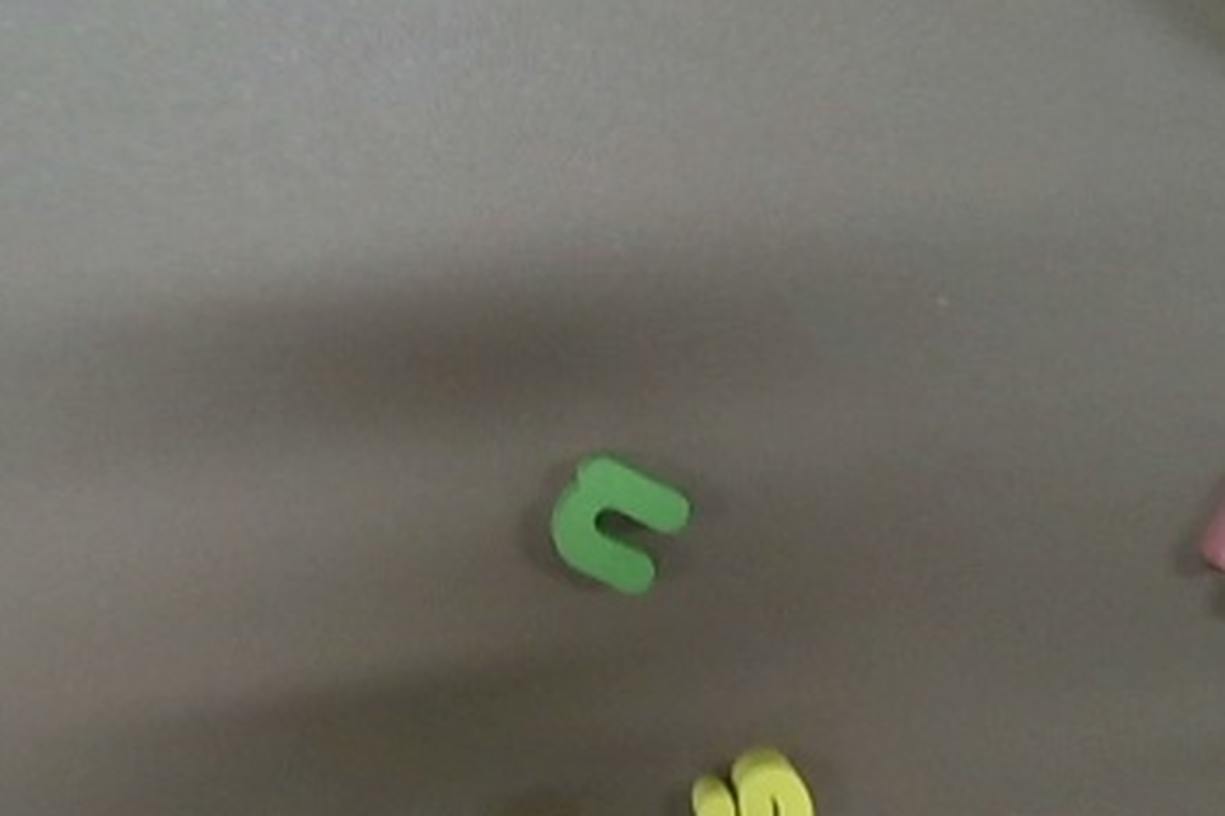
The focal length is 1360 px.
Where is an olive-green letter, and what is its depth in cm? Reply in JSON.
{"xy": [617, 527], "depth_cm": 28.3}
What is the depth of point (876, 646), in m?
0.295
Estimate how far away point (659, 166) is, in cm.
26.1
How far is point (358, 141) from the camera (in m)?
0.257
